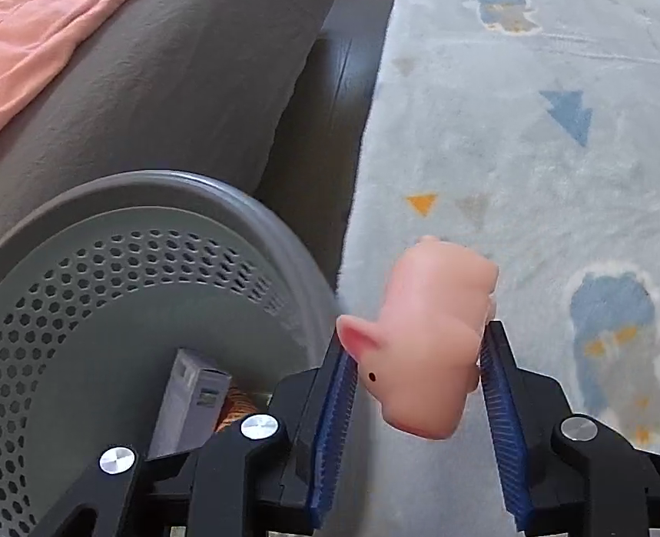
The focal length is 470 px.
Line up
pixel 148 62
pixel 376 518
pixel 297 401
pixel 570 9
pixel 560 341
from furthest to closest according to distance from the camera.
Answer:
pixel 148 62, pixel 570 9, pixel 560 341, pixel 376 518, pixel 297 401

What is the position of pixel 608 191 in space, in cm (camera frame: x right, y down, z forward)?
(14.7, -4.0, 21.8)

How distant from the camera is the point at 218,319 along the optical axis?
335 mm

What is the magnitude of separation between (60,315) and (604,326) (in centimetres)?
33.1

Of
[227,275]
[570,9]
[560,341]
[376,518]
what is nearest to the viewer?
[376,518]

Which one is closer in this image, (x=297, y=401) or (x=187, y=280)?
(x=297, y=401)

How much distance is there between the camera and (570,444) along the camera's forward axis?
0.069 m

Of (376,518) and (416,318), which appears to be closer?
(416,318)

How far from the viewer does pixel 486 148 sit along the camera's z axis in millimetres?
247

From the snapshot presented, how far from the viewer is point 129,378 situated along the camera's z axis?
1.168 ft

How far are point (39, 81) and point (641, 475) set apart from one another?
1.416 feet

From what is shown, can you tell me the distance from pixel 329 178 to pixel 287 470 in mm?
866

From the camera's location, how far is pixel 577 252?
0.663 feet

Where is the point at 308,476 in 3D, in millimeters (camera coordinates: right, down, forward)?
(-5, 35, 75)

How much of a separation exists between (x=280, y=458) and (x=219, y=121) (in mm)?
478

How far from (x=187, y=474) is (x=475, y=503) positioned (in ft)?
0.389

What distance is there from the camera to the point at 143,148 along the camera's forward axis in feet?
1.262

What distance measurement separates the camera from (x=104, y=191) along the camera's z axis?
253 mm

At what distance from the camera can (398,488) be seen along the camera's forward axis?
0.162 meters

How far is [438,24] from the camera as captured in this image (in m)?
0.329

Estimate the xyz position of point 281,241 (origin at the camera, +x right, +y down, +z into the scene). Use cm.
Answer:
(-2.1, -1.2, 20.7)

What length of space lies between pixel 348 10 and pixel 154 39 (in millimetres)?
1062

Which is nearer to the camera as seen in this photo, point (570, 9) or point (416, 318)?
point (416, 318)
